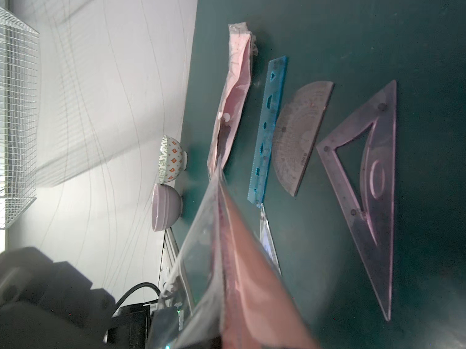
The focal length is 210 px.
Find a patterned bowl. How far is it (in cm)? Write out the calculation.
Location: (173, 156)
Opposite edges: (171, 180), (174, 139)
Apparent size = sqrt((174 - 171)^2 + (180 - 139)^2) = 41 px
Actual size ≈ 9.7 cm
Depth = focal length * actual size / apparent size = 210 * 9.7 / 41 = 49.7 cm
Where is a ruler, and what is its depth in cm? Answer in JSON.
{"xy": [276, 69], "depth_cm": 23.5}
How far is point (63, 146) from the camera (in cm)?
52.1
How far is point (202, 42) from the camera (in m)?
0.488
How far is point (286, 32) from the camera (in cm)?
22.6
